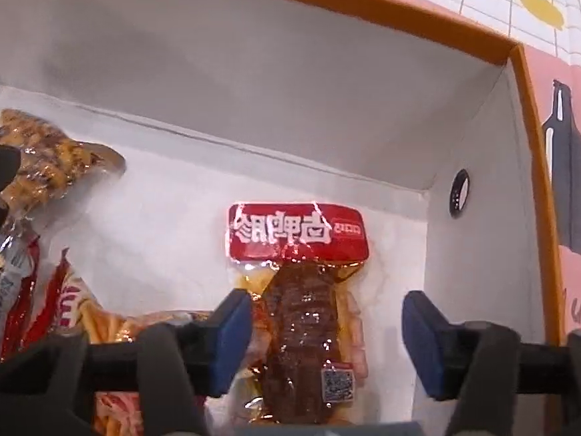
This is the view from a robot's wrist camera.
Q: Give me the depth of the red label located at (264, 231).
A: approximately 23.3 centimetres
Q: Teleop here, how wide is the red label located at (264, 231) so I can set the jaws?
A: approximately 2.7 centimetres
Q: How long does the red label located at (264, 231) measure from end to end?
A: approximately 6.6 centimetres
